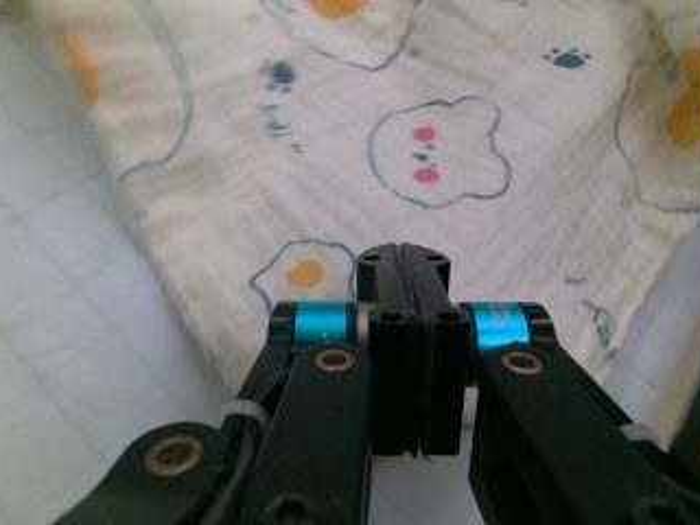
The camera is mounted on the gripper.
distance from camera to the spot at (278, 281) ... 0.128m.
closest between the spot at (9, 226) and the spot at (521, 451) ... The spot at (521, 451).
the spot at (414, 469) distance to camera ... 0.122m.
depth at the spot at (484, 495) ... 0.074m.
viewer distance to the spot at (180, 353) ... 0.126m.
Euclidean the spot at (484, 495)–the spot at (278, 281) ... 0.075m.
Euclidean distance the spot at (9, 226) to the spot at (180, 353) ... 0.064m.
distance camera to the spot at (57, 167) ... 0.149m.
